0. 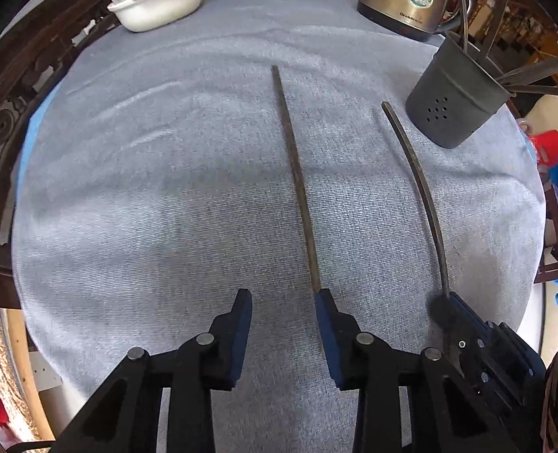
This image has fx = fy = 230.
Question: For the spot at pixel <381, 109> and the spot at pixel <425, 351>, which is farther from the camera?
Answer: The spot at pixel <381, 109>

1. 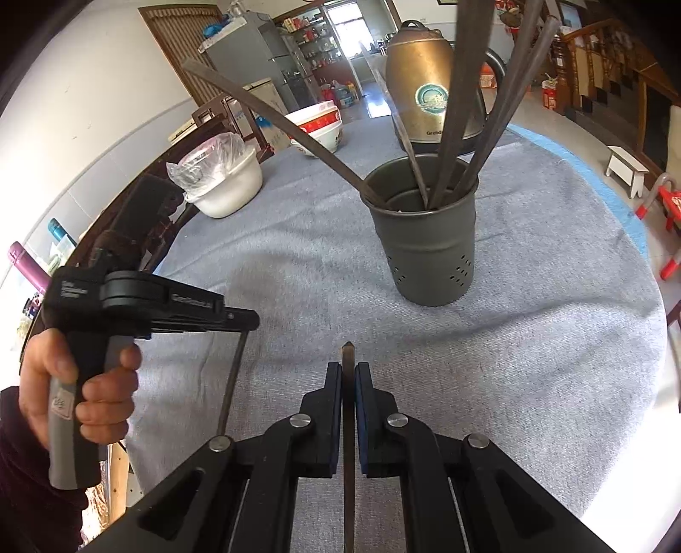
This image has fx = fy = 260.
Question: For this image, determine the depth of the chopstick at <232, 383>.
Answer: Approximately 0.234 m

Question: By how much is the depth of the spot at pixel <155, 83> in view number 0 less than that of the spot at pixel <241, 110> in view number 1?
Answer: 0.982 m

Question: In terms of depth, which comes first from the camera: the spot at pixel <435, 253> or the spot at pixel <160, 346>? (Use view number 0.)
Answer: The spot at pixel <160, 346>

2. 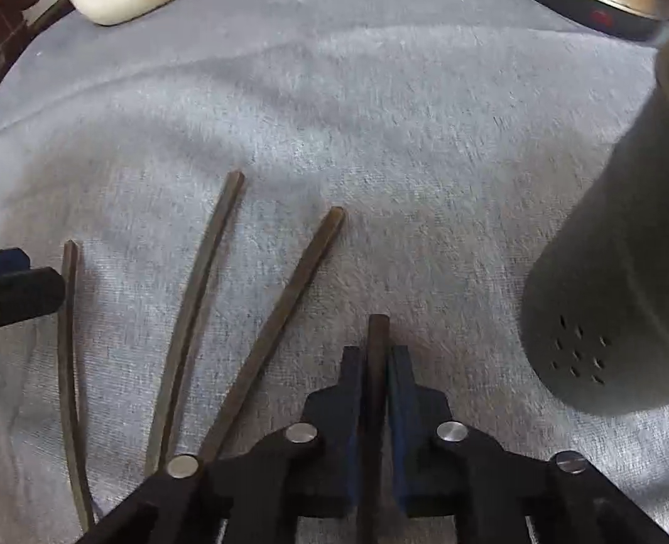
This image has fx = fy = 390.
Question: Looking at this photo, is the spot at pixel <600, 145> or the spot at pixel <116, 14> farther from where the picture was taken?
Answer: The spot at pixel <116, 14>

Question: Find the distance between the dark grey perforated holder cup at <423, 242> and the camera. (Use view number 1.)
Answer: Approximately 0.153 m

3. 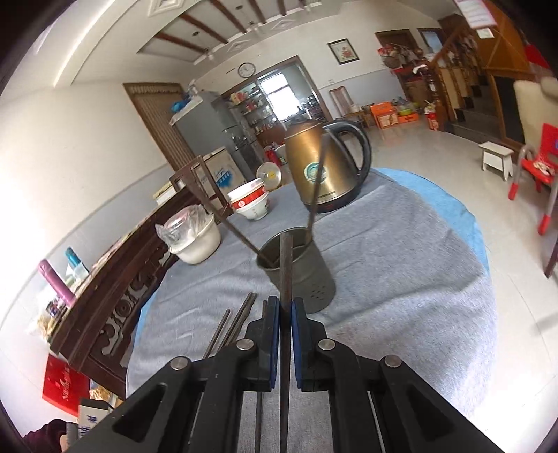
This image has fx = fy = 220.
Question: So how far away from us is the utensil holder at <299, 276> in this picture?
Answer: Approximately 0.251 m

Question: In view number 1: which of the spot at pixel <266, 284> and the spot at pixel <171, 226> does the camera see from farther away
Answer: The spot at pixel <171, 226>

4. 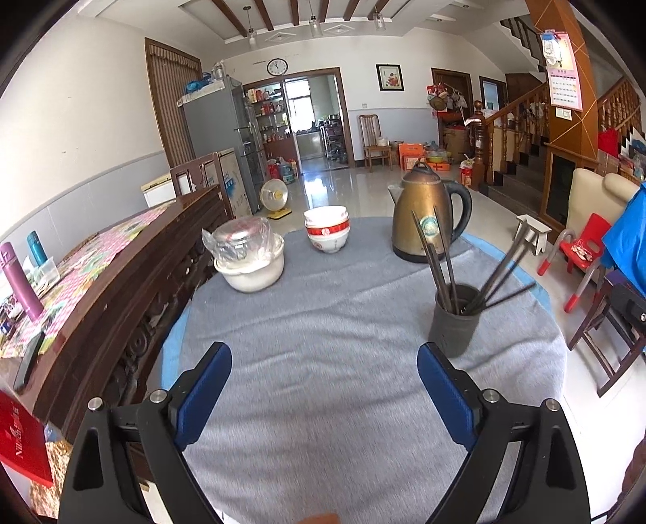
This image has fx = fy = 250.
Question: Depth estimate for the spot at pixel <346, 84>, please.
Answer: Approximately 3.415 m

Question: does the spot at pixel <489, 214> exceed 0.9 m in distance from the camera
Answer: Yes

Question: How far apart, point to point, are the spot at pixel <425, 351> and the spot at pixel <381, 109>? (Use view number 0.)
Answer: Approximately 0.197 m

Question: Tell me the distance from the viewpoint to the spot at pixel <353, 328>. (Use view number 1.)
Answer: Approximately 0.224 m

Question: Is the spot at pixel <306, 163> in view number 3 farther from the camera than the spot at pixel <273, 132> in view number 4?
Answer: No

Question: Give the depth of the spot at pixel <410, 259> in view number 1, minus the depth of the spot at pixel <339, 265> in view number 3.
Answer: -0.169 m

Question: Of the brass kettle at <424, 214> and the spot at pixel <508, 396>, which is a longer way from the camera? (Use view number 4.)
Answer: The brass kettle at <424, 214>

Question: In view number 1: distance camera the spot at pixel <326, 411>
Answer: Approximately 0.084 m

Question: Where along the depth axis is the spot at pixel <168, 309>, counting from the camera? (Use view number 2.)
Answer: Approximately 0.143 m

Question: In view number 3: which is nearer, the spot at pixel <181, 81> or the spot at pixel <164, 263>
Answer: The spot at pixel <164, 263>

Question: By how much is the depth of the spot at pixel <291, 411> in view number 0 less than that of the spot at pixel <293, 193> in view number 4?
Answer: 3.345 m

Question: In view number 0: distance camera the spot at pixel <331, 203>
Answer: Approximately 0.149 m

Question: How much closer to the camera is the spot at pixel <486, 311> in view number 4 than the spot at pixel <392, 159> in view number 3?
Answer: 1.612 m

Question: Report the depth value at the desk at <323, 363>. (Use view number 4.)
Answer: Approximately 0.390 m

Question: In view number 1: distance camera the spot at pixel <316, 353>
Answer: Approximately 0.222 m

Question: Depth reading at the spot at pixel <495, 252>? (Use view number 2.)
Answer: Approximately 0.137 m

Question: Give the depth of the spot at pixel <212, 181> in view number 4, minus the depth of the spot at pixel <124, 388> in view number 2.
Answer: 1.313 m

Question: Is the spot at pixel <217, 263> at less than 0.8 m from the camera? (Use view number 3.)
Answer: Yes

